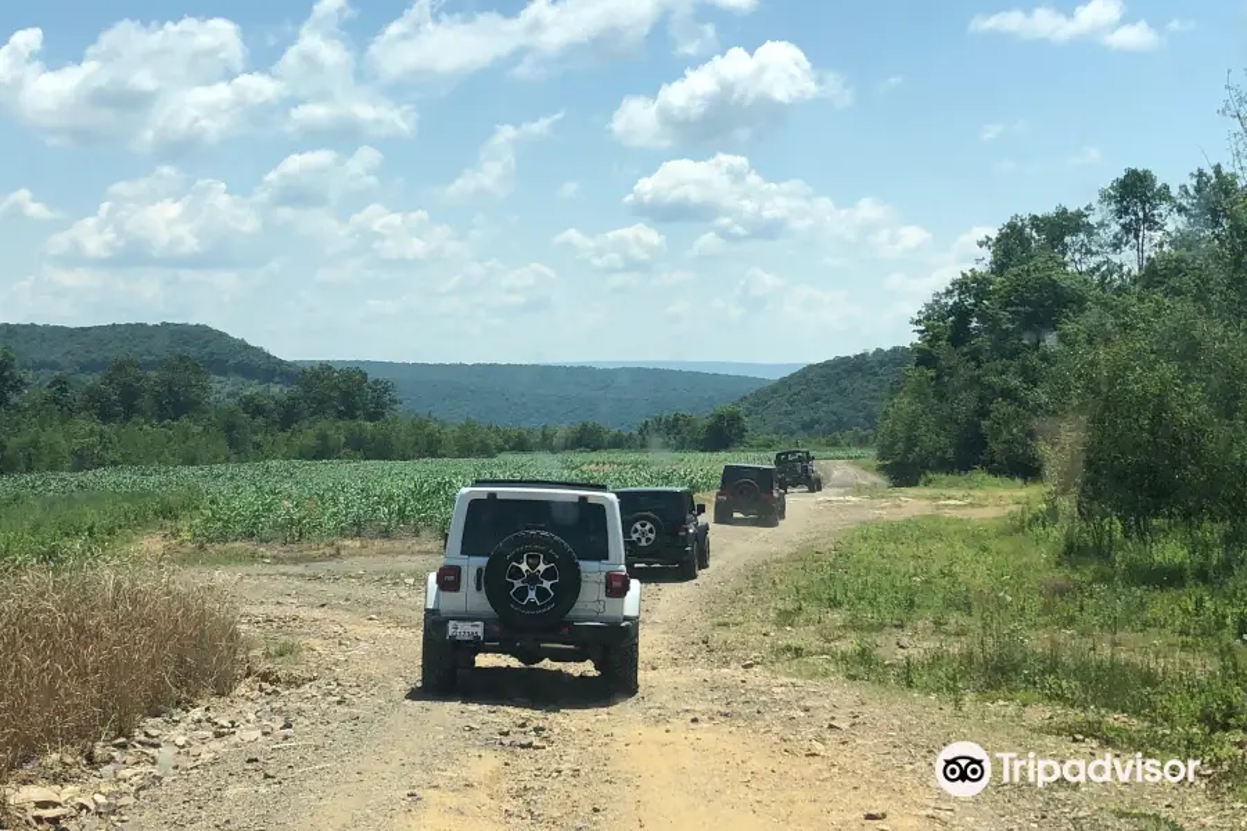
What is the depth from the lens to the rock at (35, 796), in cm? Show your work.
Opposite edges: (9, 795), (62, 800)
True span across the line of sight ≈ 32.7 cm
Span in the image = sqrt((62 - 9)^2 + (800 - 795)^2) = 53 px
Focal length ≈ 1130 px
Depth = focal length * true span / span in the image = 1130 * 32.7 / 53 = 697.2 cm
